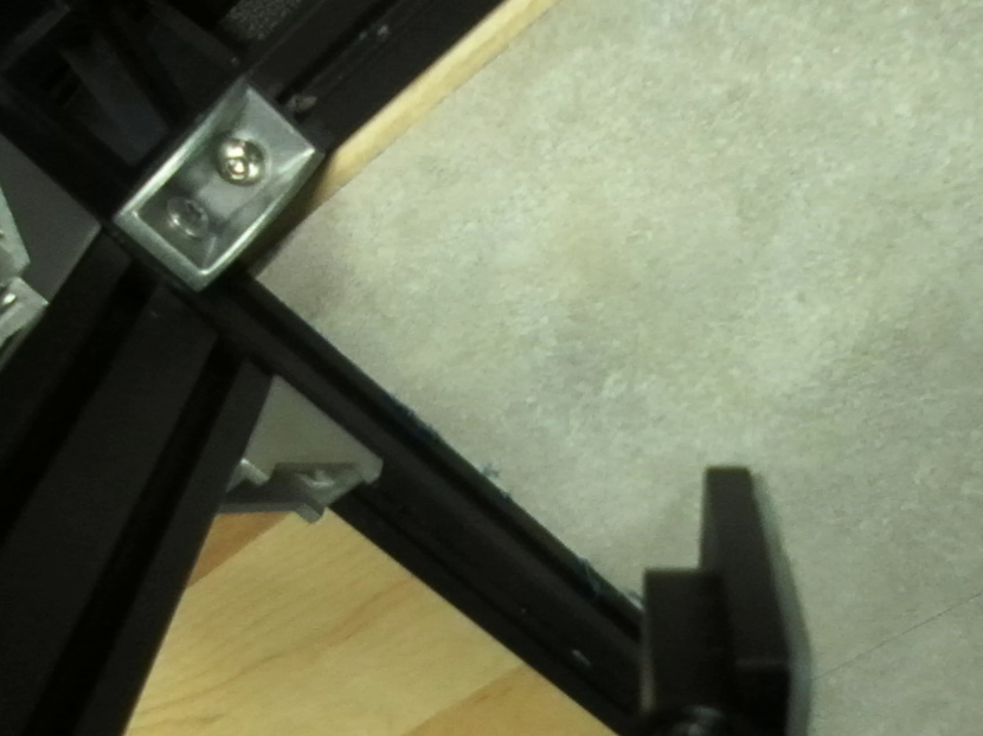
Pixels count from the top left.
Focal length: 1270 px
The overall length of the metal bracket at pixel column 218, row 180 works out to 35mm.
